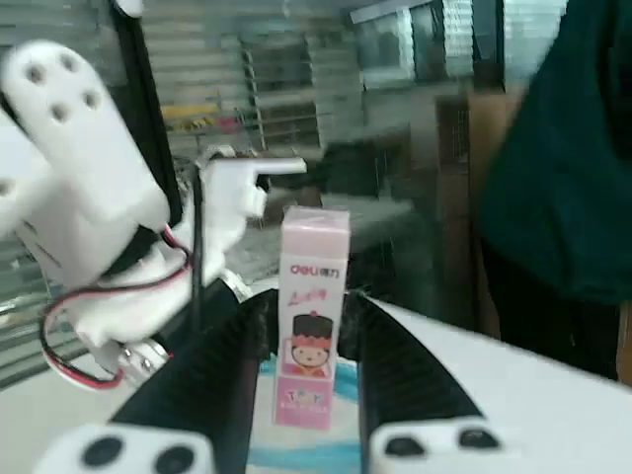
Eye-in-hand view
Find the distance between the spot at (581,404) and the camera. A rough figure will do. 41 centimetres or so.
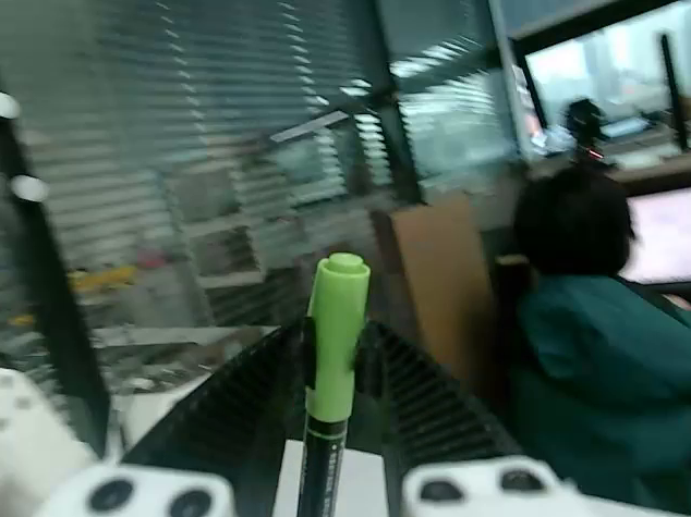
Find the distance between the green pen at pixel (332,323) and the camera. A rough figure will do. 13 centimetres or so.
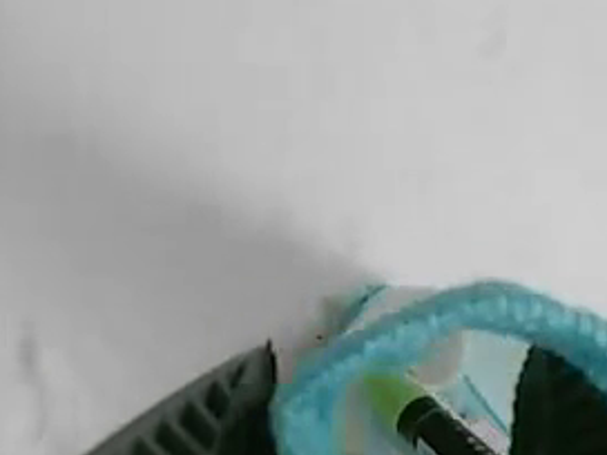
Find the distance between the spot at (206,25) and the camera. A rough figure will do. 31 centimetres or so.
